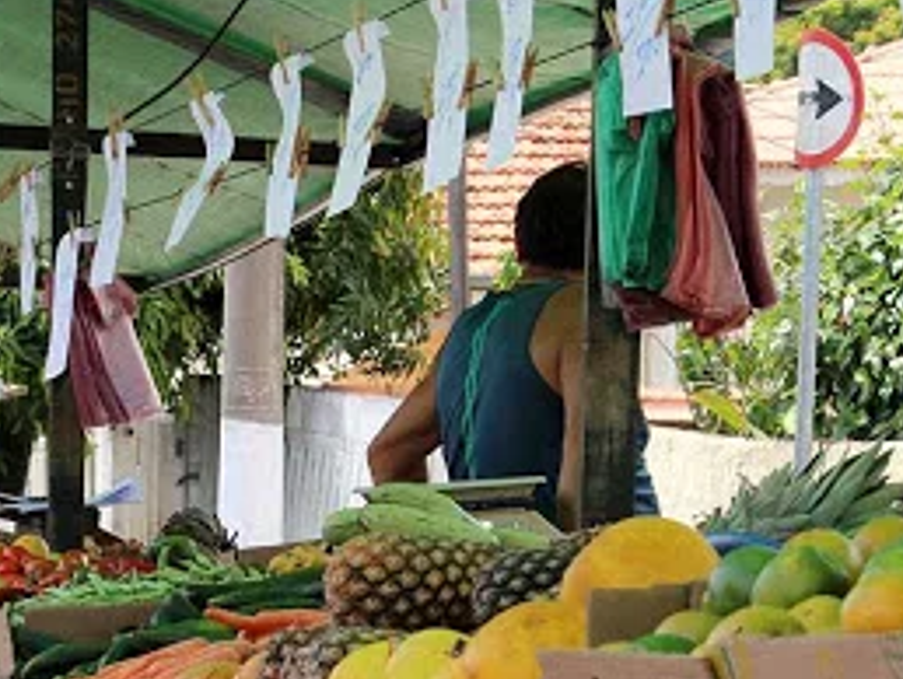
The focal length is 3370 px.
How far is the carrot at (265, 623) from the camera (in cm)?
775.8
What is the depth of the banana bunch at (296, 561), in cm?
893.0
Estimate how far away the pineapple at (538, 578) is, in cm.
653.5
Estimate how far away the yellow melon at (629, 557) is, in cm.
589.5
